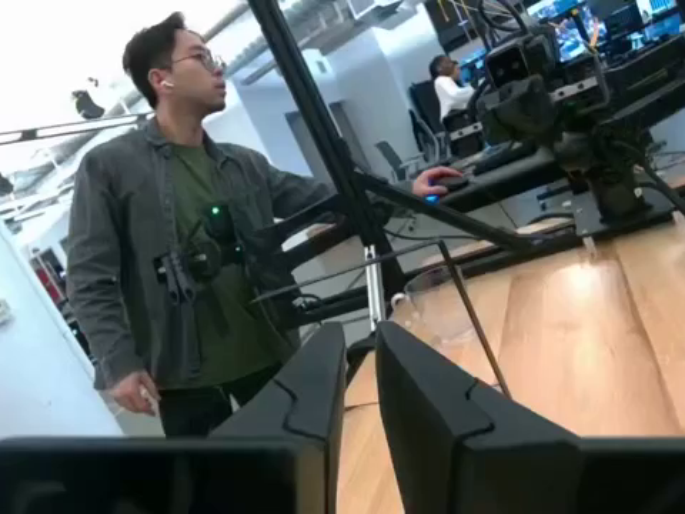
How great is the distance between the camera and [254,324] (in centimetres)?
96.8

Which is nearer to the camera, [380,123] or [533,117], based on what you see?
[533,117]

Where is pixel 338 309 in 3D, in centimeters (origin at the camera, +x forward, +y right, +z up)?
(91.2, -0.8, -10.3)

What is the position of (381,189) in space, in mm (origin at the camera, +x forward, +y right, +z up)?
(784, 65, 114)

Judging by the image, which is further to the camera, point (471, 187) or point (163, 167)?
point (471, 187)

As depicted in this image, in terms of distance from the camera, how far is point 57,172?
4051 mm

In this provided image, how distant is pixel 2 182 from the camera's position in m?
3.72

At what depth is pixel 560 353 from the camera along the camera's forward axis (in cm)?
45.7

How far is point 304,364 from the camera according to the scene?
0.263ft

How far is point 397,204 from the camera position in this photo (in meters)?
0.79

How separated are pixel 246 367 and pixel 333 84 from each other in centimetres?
431.4

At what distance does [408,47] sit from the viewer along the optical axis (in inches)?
184.49

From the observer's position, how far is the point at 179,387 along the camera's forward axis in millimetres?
920

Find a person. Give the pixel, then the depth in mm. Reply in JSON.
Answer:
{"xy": [123, 214], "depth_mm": 890}

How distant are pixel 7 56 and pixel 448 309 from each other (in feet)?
13.85

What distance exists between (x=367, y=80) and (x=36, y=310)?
3657 mm

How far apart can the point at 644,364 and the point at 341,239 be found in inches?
21.63

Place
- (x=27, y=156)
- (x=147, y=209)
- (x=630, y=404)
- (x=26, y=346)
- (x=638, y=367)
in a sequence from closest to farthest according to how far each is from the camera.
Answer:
(x=630, y=404), (x=638, y=367), (x=147, y=209), (x=26, y=346), (x=27, y=156)
